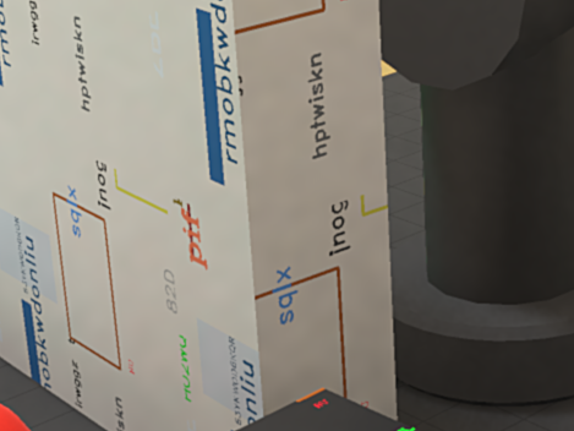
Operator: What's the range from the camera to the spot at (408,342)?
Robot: 0.693m
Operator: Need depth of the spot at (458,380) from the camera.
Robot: 0.684m
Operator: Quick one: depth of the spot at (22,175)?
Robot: 0.689m
